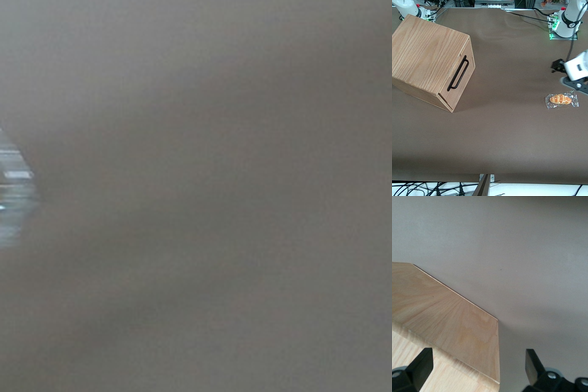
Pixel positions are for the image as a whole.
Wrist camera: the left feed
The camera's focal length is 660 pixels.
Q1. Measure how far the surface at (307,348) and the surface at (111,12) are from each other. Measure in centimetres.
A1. 31.8 cm

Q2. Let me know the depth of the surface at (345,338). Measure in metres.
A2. 0.568 m

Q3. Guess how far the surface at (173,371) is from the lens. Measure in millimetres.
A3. 536 mm

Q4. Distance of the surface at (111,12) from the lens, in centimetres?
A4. 45.2 cm

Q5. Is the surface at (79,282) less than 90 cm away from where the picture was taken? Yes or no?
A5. Yes

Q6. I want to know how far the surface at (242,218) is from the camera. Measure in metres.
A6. 0.516 m

